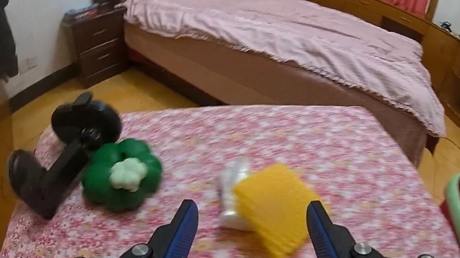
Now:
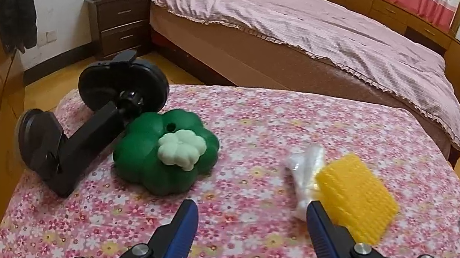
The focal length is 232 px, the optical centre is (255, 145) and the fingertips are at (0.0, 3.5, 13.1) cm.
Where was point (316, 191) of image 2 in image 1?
[236, 201]
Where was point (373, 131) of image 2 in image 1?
[317, 134]
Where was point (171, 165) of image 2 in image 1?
[119, 189]
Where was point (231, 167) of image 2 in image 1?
[174, 184]
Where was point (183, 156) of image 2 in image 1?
[127, 181]
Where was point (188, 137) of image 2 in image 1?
[131, 164]
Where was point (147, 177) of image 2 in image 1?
[106, 199]
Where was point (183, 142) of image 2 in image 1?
[128, 169]
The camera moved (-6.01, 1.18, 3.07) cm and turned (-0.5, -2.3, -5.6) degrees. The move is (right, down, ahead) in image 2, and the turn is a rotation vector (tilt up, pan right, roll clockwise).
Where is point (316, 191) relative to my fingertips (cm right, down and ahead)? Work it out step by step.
Same point in image 1: (236, 201)
Lens distortion: small
Corrected for the turn = (236, 201) rotated by (0.5, 2.3, 5.6) degrees = (240, 197)
Disparity in x = 240 - 316 = -76 px
Pixels from centre = 240 - 255 = -15 px
Depth = (focal length * move right - pixels from centre * move ahead) / disparity = (232 * (-6.01) - (-15) * 3.07) / (-76) = (-1394.32 - (-46.05)) / (-76) = -1348.27 / (-76) = 17.7 cm
Right of the camera: about 4.8 cm
Down from the camera: about 3.6 cm
From the fingertips = (right, down, depth) - fingertips = (4.8, 3.6, 17.7) - (0.0, 3.5, 13.1) = (4.8, 0.1, 4.6) cm
Between the fingers? no
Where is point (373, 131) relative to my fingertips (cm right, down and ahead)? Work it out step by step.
Same point in image 1: (317, 134)
Lens distortion: too large to triangulate
Depth by eye: about 29.3 cm
Right of the camera: about 16.5 cm
Down from the camera: about -2.0 cm
From the fingertips = (right, down, depth) - fingertips = (16.5, -2.0, 29.3) - (0.0, 3.5, 13.1) = (16.5, -5.5, 16.2) cm
Between the fingers? no
